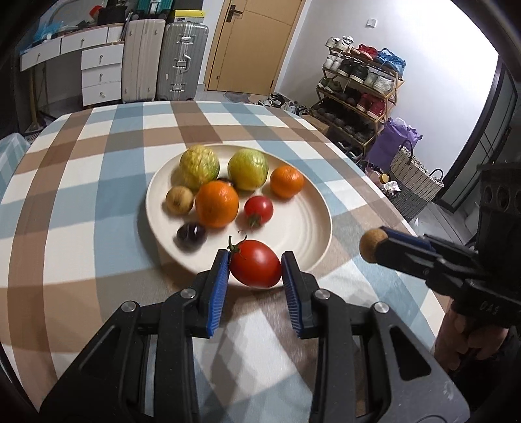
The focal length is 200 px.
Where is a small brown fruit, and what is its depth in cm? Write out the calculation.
Location: (179, 204)
Edges: (177, 216), (182, 185)
Size in pixels = sqrt((182 - 177)^2 + (216 - 185)^2) = 31 px
Actual size ≈ 2.9 cm
Distance = focal length * actual size / size in pixels = 200 * 2.9 / 31 = 18.7 cm
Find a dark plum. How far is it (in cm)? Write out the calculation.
Location: (191, 233)
Edges: (179, 227), (203, 241)
Size in pixels = sqrt((203 - 179)^2 + (241 - 227)^2) = 28 px
Actual size ≈ 2.3 cm
Distance = focal length * actual size / size in pixels = 200 * 2.3 / 28 = 16.4 cm
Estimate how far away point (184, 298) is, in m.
0.07
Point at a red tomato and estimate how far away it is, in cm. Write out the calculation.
Location: (255, 267)
Edges: (247, 285), (267, 245)
Size in pixels = sqrt((267 - 247)^2 + (285 - 245)^2) = 45 px
Actual size ≈ 2.7 cm
Distance = focal length * actual size / size in pixels = 200 * 2.7 / 45 = 12.0 cm
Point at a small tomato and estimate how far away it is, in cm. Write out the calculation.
Location: (258, 210)
Edges: (252, 196), (264, 224)
Size in pixels = sqrt((264 - 252)^2 + (224 - 196)^2) = 30 px
Actual size ≈ 3.0 cm
Distance = focal length * actual size / size in pixels = 200 * 3.0 / 30 = 20.0 cm
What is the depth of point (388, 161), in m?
1.11
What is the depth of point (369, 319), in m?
0.06
